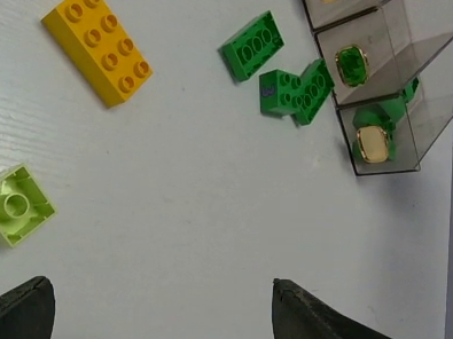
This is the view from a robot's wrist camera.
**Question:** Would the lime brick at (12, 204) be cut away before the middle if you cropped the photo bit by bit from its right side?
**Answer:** no

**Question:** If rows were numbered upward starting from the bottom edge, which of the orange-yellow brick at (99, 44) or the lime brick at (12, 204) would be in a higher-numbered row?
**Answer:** the orange-yellow brick

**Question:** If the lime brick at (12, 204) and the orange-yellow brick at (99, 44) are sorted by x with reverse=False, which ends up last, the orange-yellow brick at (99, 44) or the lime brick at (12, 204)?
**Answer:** the orange-yellow brick

